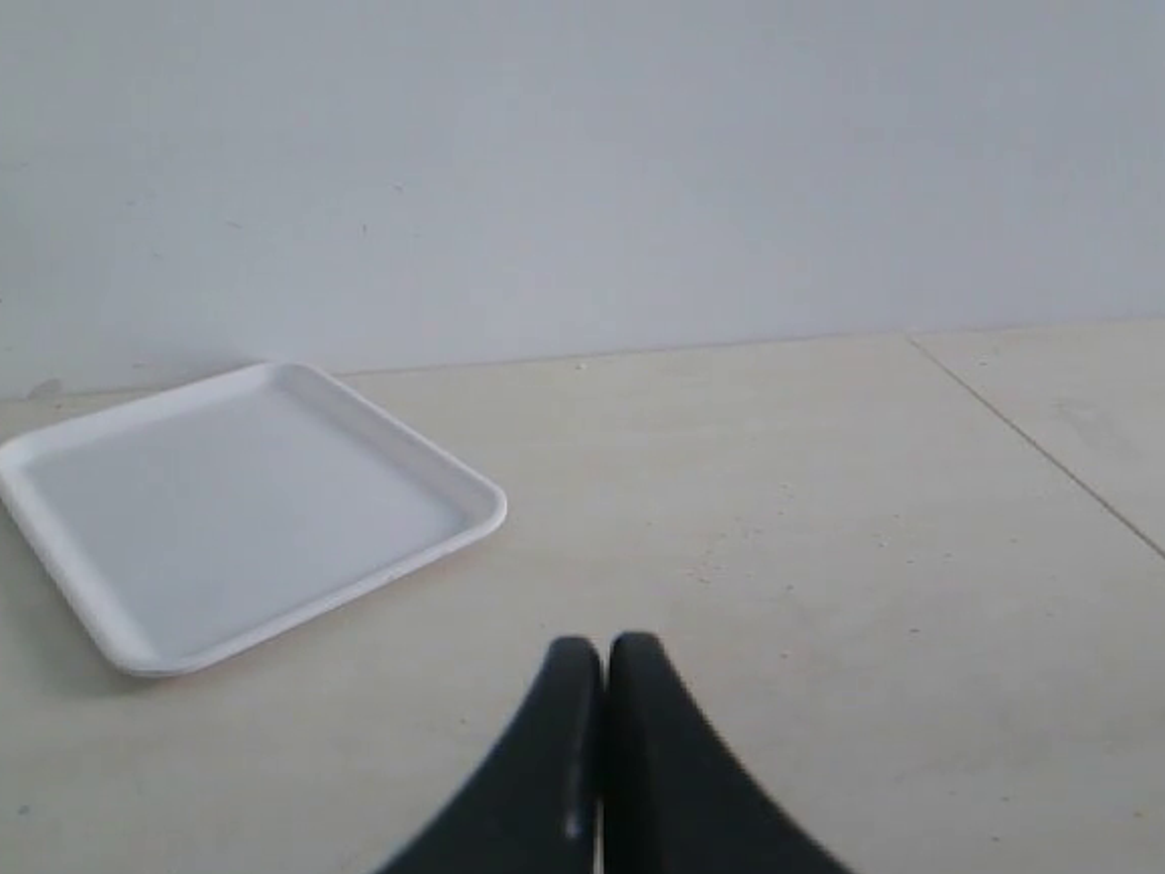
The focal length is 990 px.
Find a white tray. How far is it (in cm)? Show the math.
Pixel: (208, 513)
Endpoints: (55, 579), (395, 419)
Span in pixels = √((395 - 55)² + (579 - 419)²) = 376 px
Physical span ≈ 19.6 cm
Depth = focal length · physical span / span in pixels = 990 · 19.6 / 376 = 51.6 cm
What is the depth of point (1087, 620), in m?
0.452
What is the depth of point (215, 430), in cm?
59.9
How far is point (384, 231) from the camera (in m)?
0.633
